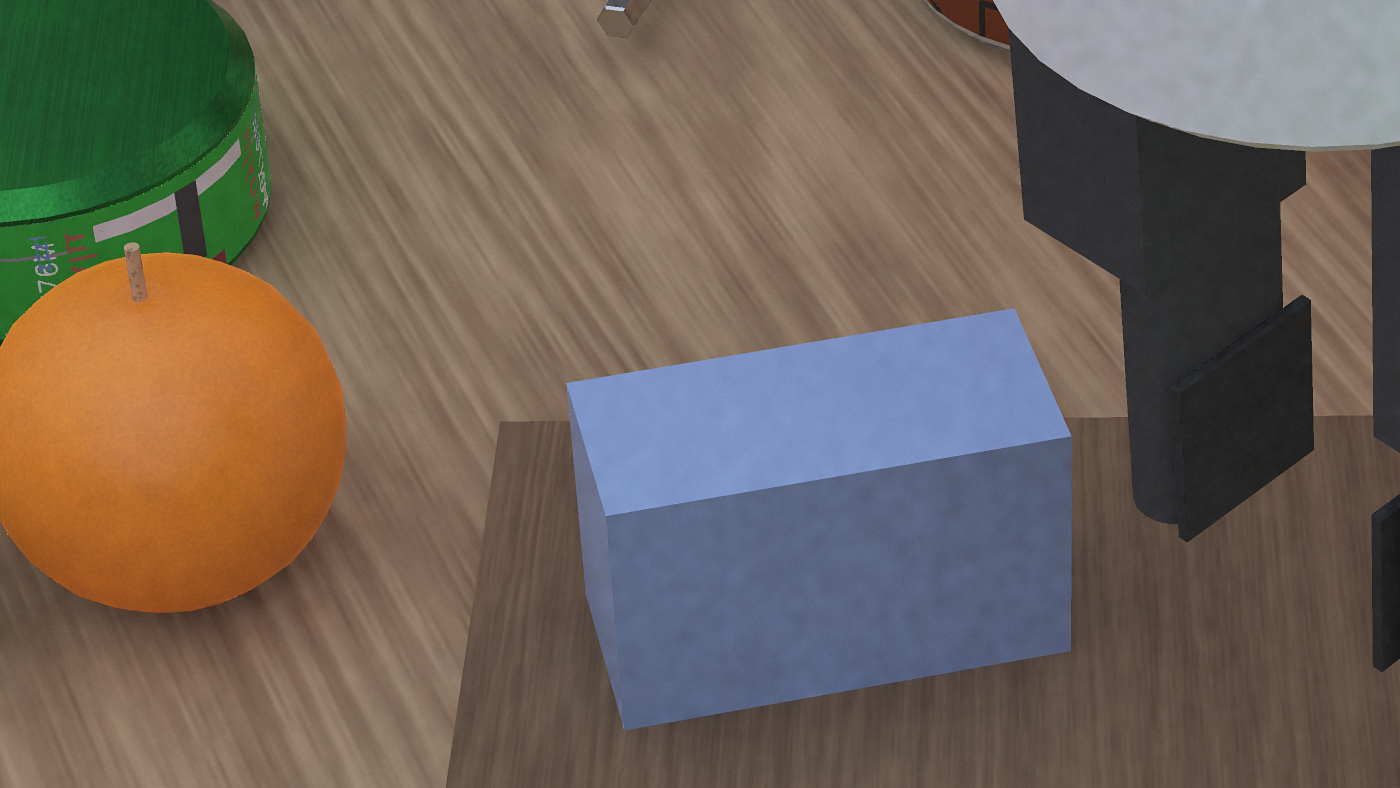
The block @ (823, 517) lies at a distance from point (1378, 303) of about 19.0 cm.
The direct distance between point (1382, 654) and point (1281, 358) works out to 4.2 cm.
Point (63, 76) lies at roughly 77.1 cm from the camera.
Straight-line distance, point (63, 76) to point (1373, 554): 33.9 cm.
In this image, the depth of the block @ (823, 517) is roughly 65.5 cm.
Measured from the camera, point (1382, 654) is 51.9 cm away.
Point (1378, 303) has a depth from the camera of 47.6 cm.
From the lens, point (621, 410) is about 66.6 cm away.
